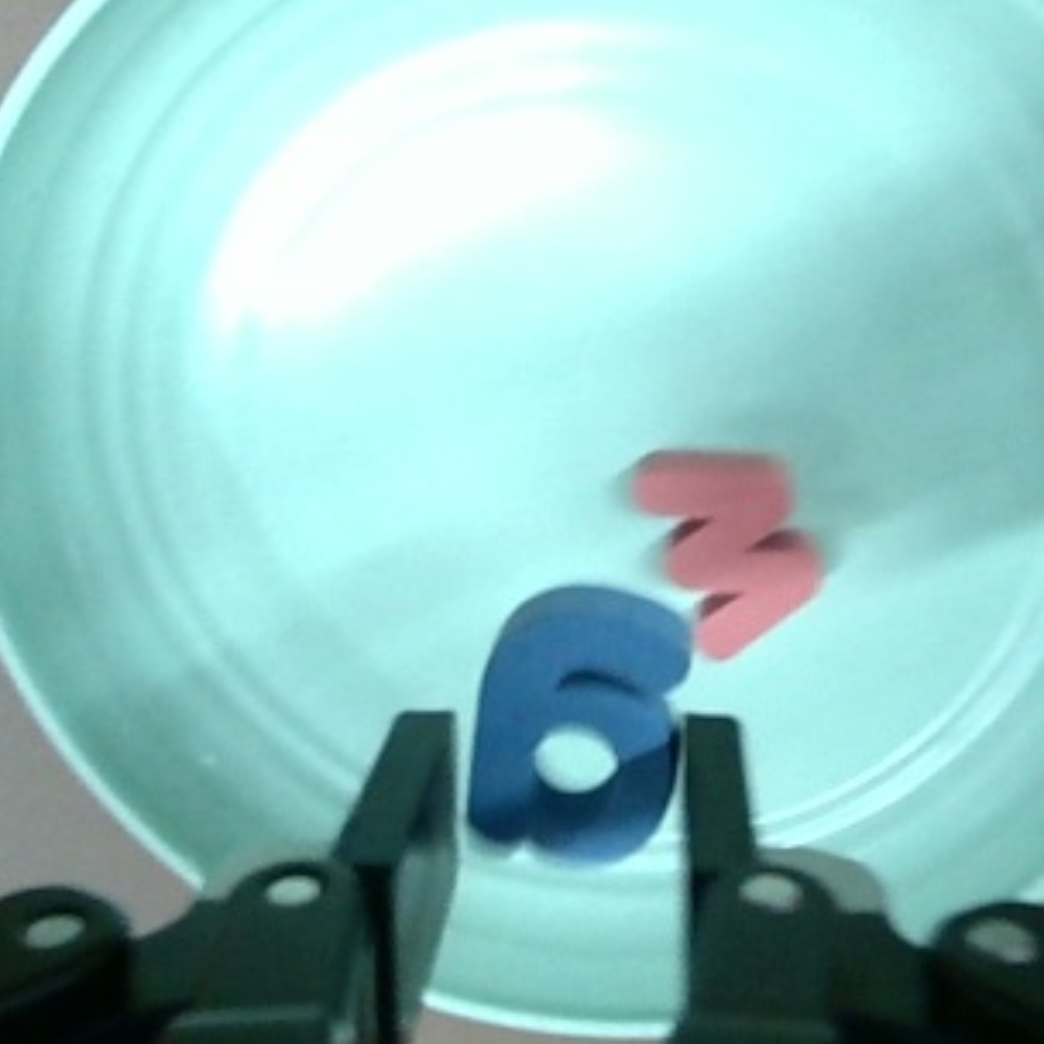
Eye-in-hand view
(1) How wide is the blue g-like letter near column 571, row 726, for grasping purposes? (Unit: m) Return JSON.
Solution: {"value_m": 0.023}
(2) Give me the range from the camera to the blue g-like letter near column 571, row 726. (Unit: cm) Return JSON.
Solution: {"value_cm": 15.4}
